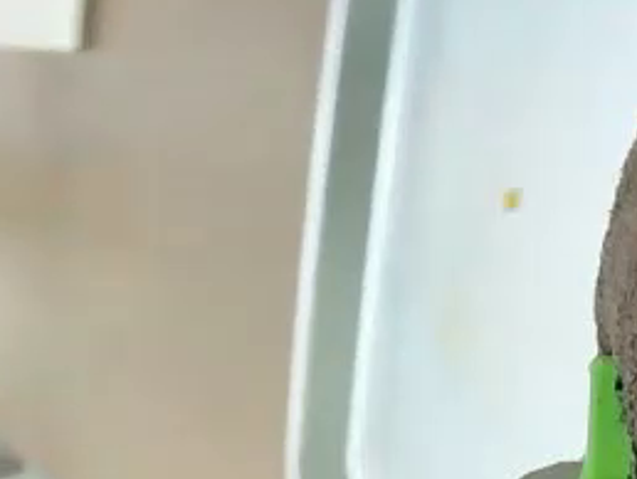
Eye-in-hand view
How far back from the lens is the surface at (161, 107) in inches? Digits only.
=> 20.9
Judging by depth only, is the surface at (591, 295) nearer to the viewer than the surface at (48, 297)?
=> Yes
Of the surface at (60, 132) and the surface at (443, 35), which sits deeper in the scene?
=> surface at (60, 132)
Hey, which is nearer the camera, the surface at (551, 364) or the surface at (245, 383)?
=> surface at (551, 364)
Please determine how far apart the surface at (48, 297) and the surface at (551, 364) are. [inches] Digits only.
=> 17.6
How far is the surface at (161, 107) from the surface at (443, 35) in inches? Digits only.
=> 8.8
